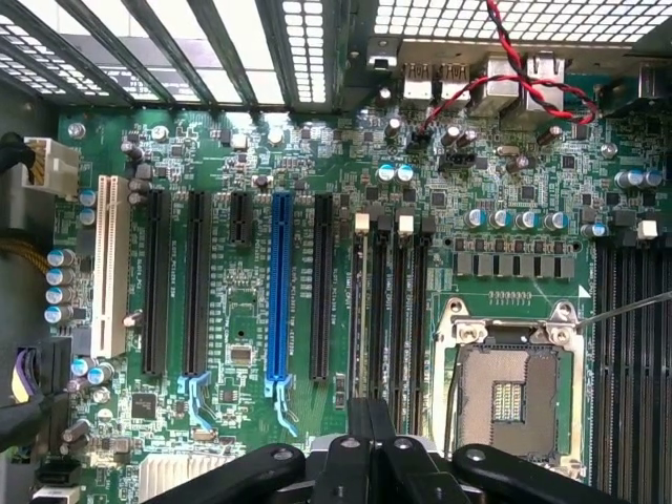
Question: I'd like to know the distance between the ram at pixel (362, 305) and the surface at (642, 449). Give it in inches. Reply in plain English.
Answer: The Euclidean distance from the ram at pixel (362, 305) to the surface at (642, 449) measures 6.5in.

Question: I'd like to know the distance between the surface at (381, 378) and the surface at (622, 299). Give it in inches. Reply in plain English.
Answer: The Euclidean distance from the surface at (381, 378) to the surface at (622, 299) measures 5.1in.

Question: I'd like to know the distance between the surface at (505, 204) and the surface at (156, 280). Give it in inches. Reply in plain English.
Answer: The Euclidean distance from the surface at (505, 204) to the surface at (156, 280) measures 7.0in.

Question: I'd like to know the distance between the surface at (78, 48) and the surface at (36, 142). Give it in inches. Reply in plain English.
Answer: The Euclidean distance from the surface at (78, 48) to the surface at (36, 142) measures 2.1in.

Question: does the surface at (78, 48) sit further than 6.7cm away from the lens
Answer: yep

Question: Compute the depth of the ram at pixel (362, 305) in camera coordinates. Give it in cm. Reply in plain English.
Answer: The camera sees the ram at pixel (362, 305) at a depth of 17.8cm.

